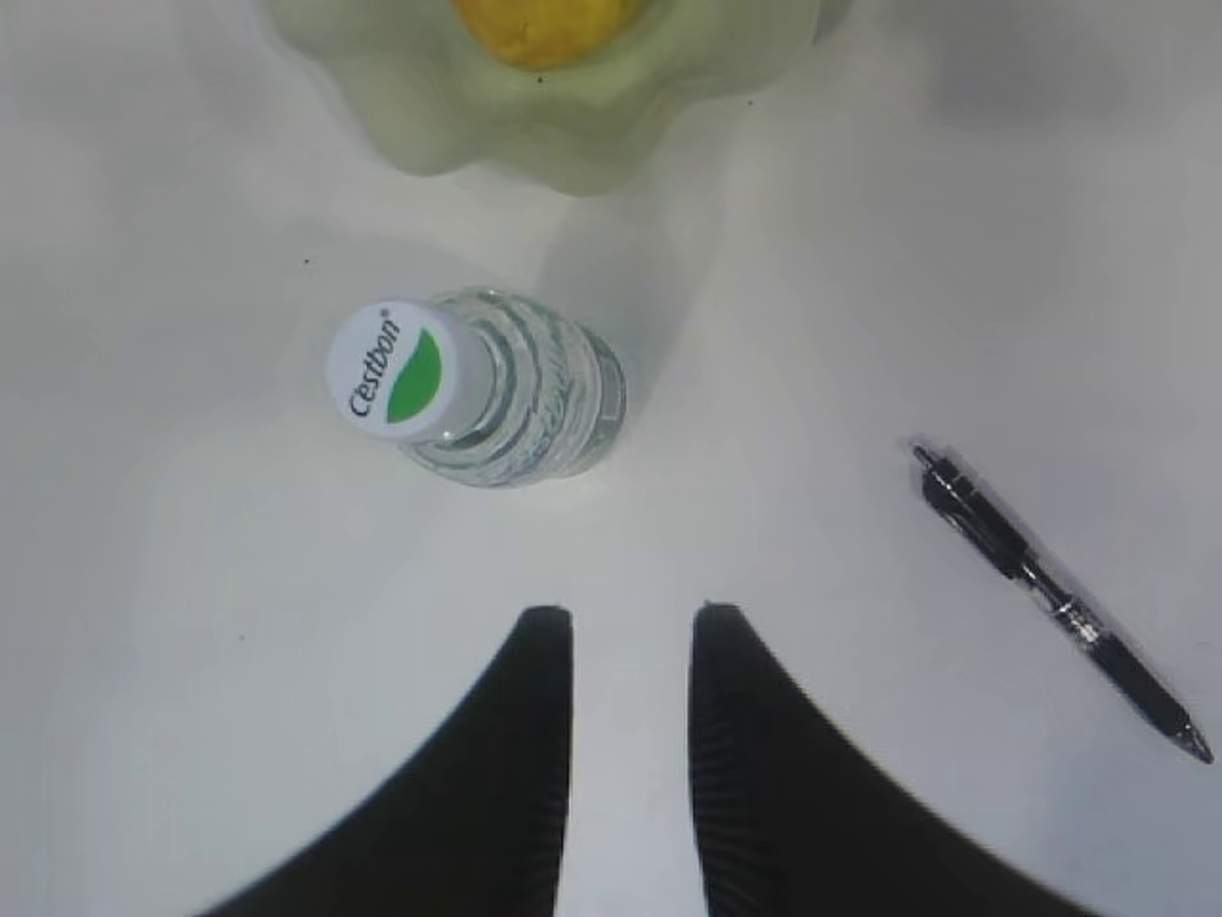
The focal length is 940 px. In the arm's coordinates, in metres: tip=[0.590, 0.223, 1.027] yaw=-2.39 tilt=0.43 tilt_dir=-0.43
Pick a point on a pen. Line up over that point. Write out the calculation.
Pen: at (948, 488)
Going straight down, the gripper lands at: (732, 527)
Error right in the image: about 0.079 m
Error up in the image: about 0.017 m
Image right, in the arm's axes = (cos(yaw), sin(yaw)) = (cos(-2.39), sin(-2.39)) = (-0.731, -0.683)
Image up, in the arm's axes = (-sin(yaw), cos(yaw)) = (0.683, -0.731)
Move = error right * image right + error up * image up = 0.079 * (-0.731, -0.683) + 0.017 * (0.683, -0.731) = (-0.046, -0.066) m
Target = tip + move = (0.590, 0.223) + (-0.046, -0.066) = (0.544, 0.157) m
Length of the move = sqrt((-0.046)^2 + (-0.066)^2) = 0.080 m
Lined up already (within 0.02 m)? 0.080 >= 0.02, so no
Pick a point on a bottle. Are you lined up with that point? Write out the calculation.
Bottle: at (493, 390)
Going straight down, the gripper lands at: (732, 527)
Error right in the image: about -0.048 m
Error up in the image: about 0.044 m
Image right, in the arm's axes = (cos(yaw), sin(yaw)) = (cos(-2.39), sin(-2.39)) = (-0.731, -0.683)
Image up, in the arm's axes = (-sin(yaw), cos(yaw)) = (0.683, -0.731)
Move = error right * image right + error up * image up = -0.048 * (-0.731, -0.683) + 0.044 * (0.683, -0.731) = (0.065, 0.001) m
Target = tip + move = (0.590, 0.223) + (0.065, 0.001) = (0.655, 0.224) m
Length of the move = sqrt(0.065^2 + 0.001^2) = 0.065 m
Lined up (within 0.02 m)? 0.065 >= 0.02, so no
